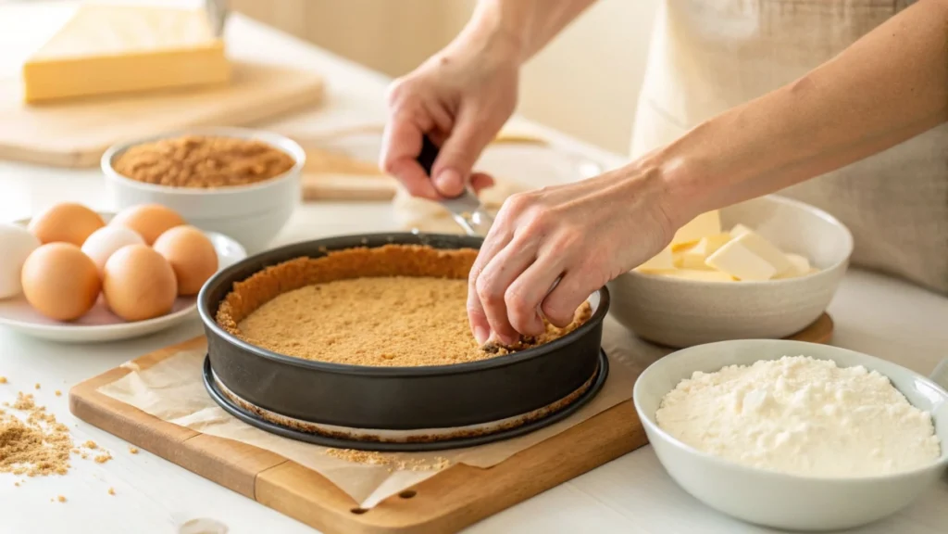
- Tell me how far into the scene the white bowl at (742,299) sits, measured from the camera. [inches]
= 40.5
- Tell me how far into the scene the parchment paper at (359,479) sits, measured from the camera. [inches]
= 35.4
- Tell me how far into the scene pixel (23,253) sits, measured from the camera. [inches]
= 42.5
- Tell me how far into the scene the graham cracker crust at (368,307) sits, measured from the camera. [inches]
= 42.0
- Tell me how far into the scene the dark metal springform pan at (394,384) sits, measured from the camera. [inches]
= 35.9
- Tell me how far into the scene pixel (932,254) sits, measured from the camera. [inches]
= 46.3
